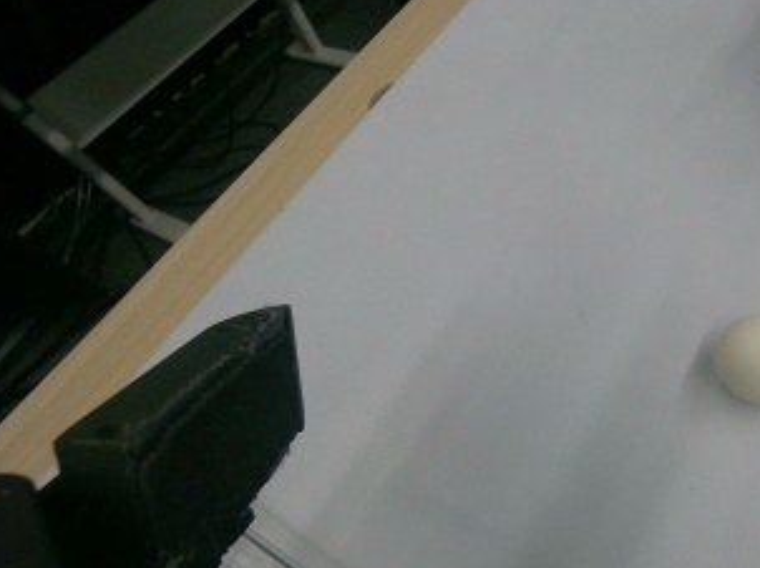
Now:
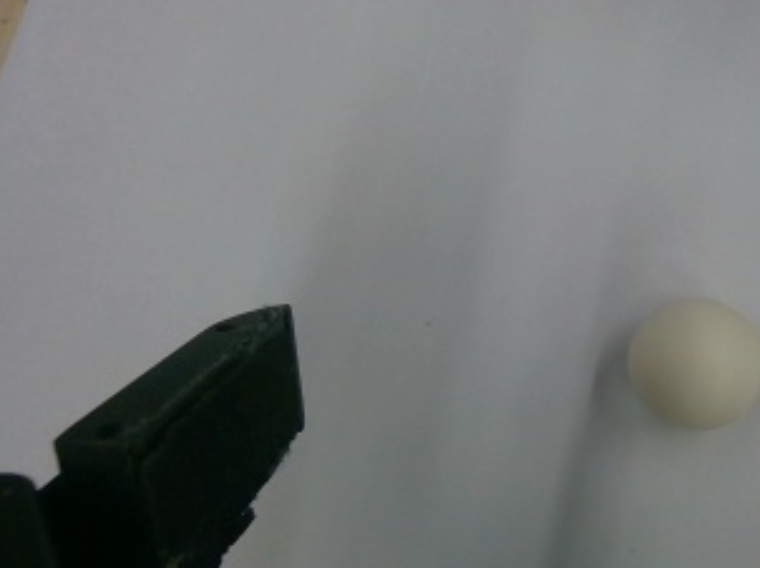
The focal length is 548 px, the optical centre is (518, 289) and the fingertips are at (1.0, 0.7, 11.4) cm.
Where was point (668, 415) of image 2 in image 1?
[734, 389]
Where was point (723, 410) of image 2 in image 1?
out of view
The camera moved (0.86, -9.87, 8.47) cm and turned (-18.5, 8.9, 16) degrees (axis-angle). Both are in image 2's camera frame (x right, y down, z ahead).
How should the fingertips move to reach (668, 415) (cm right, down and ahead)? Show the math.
Match in image 1: (734, 389)
Lens distortion: small
Without the rotation = (734, 389) rotated by (18.5, -8.9, -16) degrees = (636, 162)
Disparity in y = 162 − 415 = -253 px
Pixels from centre = 162 − 289 = -127 px
Depth = (focal length × move down − pixels from centre × move ahead) / disparity = (548 × (-9.87) − (-127) × 8.47) / (-253) = (-5408.76 − (-1075.69)) / (-253) = -4333.07 / (-253) = 17.1 cm
Right of the camera = (x − centre x) × depth / focal length = (668 − 518) × 17.1 / 548 = 4.7 cm
Down from the camera = (y − centre y) × depth / focal length = (415 − 289) × 17.1 / 548 = 3.9 cm
From the fingertips = (right, down, depth) − fingertips = (4.7, 3.9, 17.1) − (1.0, 0.7, 11.4) = (3.7, 3.2, 5.7) cm
Between the fingers? no
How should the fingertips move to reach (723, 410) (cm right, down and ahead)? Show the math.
Match in image 1: out of view, so can't triangulate
Depth ≈ 15.9 cm
Right of the camera = (x − centre x) × depth / focal length = (723 − 518) × 15.9 / 548 = 5.9 cm
Down from the camera = (y − centre y) × depth / focal length = (410 − 289) × 15.9 / 548 = 3.5 cm
From the fingertips = (right, down, depth) − fingertips = (5.9, 3.5, 15.9) − (1.0, 0.7, 11.4) = (4.9, 2.8, 4.5) cm
Between the fingers? no
